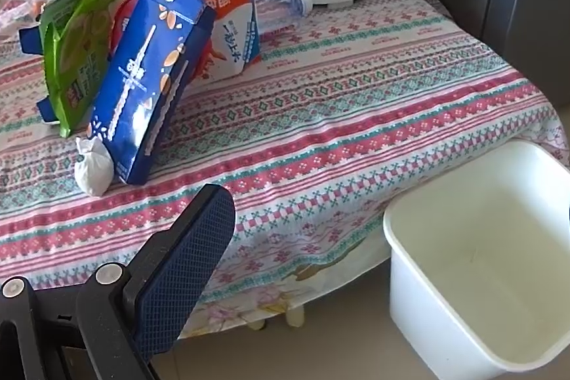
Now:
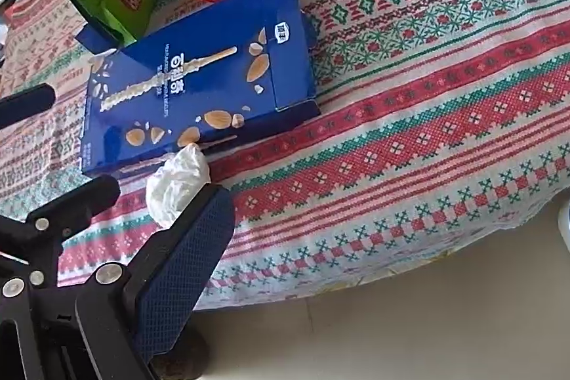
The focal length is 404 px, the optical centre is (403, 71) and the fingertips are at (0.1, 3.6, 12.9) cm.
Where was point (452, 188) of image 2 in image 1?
[272, 203]
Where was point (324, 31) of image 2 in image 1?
[205, 127]
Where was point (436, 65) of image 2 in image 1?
[267, 146]
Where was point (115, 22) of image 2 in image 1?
[60, 111]
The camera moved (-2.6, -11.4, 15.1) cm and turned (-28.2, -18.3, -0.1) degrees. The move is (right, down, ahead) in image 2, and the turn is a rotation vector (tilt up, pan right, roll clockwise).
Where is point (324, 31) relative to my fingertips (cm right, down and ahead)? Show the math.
Match in image 1: (205, 127)
Lens distortion: too large to triangulate
Estimated depth ≈ 24.8 cm
Right of the camera ≈ -5.0 cm
Down from the camera ≈ -2.5 cm
Offset = (right, down, depth) − fingertips = (-5.0, -2.5, 24.8) − (0.1, 3.6, 12.9) = (-5.1, -6.1, 11.9) cm
Would closing now pinch that exact spot? no
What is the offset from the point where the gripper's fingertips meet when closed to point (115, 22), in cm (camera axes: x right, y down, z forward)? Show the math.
Match in image 1: (60, 111)
Lens distortion: too large to triangulate
Estimated depth ≈ 24.0 cm
Right of the camera ≈ -21.2 cm
Down from the camera ≈ -3.6 cm
Offset = (right, down, depth) − fingertips = (-21.2, -3.6, 24.0) − (0.1, 3.6, 12.9) = (-21.3, -7.2, 11.1) cm
Would closing now pinch that exact spot? no
